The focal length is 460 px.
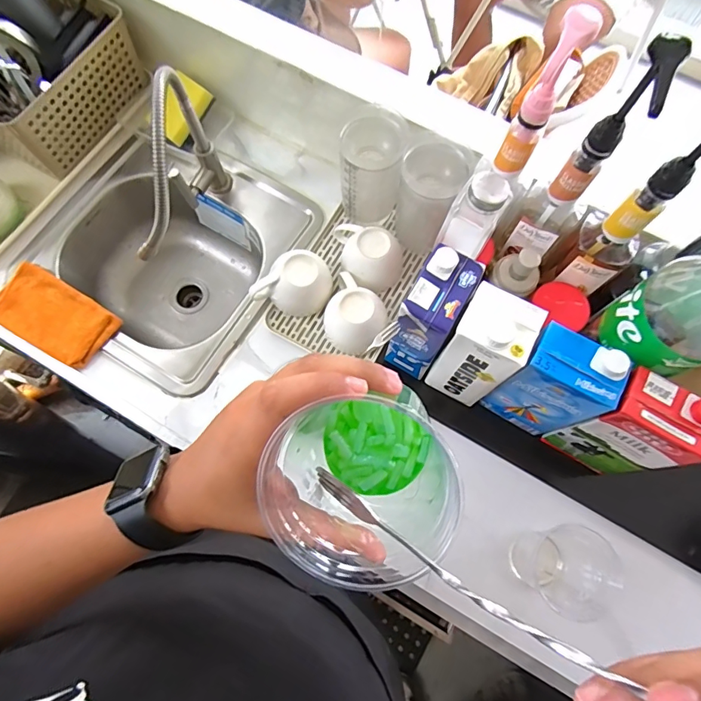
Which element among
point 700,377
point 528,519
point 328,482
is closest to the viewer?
point 328,482

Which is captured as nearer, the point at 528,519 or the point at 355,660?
the point at 355,660

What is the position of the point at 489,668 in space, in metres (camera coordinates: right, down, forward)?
(0.370, 0.847, 1.227)

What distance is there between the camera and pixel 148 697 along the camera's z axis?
243 mm

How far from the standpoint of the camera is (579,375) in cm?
46.3

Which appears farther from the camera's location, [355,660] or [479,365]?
[479,365]

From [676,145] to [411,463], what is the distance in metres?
1.50

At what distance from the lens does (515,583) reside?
577 millimetres

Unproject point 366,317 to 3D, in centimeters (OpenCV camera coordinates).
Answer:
(2.2, -4.4, 61.4)

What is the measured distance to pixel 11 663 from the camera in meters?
0.24

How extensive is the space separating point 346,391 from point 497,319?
0.30 metres

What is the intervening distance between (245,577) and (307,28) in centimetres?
115.9

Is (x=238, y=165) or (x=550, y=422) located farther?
(x=238, y=165)

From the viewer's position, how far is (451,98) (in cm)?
113.0

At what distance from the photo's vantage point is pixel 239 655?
0.933 feet

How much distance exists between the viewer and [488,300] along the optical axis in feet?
1.59

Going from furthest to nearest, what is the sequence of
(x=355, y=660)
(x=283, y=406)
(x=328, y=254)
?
(x=328, y=254) > (x=355, y=660) > (x=283, y=406)

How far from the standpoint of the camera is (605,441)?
52.5 cm

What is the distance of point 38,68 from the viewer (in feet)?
2.13

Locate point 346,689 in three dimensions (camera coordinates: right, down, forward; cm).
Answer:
(-0.3, 21.9, 29.7)

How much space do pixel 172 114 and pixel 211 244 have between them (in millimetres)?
221

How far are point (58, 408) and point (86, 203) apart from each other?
0.86 meters

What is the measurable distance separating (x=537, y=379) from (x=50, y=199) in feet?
2.48
